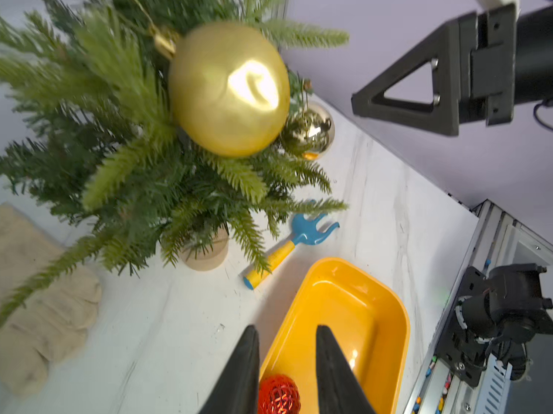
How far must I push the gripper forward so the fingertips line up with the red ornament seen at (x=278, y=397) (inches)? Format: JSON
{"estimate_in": 4.1}

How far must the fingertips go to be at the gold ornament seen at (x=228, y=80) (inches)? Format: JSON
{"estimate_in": 3.9}

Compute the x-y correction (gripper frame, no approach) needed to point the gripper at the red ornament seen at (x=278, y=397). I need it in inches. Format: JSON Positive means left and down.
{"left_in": 0.6, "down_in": 9.9}

